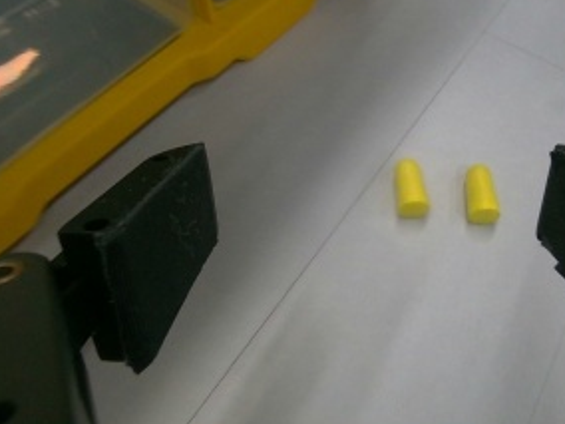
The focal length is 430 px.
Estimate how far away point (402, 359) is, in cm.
14.6
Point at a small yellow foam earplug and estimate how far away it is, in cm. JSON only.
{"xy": [414, 202], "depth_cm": 16.5}
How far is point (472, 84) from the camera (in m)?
0.213
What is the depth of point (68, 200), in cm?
16.7
